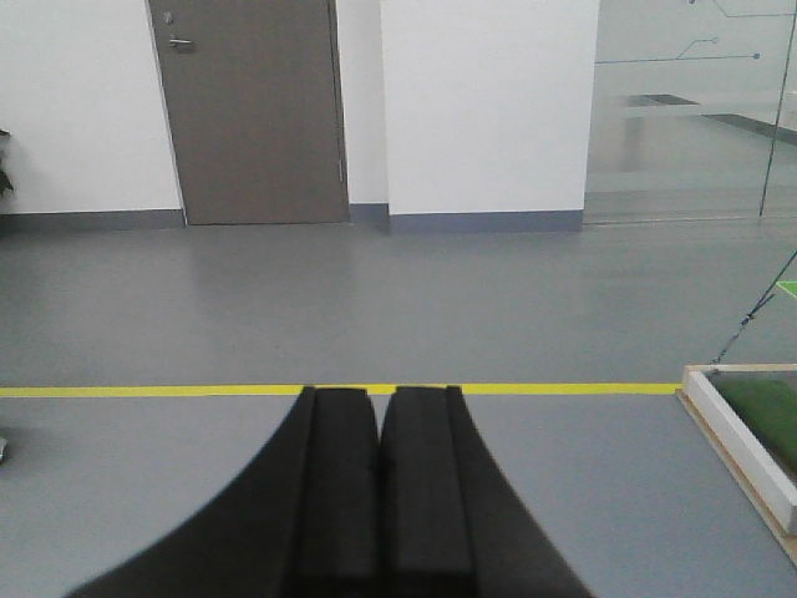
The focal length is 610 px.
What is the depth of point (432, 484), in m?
0.10
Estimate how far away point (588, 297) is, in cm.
232.4
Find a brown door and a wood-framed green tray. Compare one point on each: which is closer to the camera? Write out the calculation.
Brown door: pixel (248, 112), depth ~ 319.6 cm
Wood-framed green tray: pixel (747, 424), depth ~ 149.0 cm
Compare the depths: 149.0 < 319.6
Closer: wood-framed green tray
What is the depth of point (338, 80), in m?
3.10
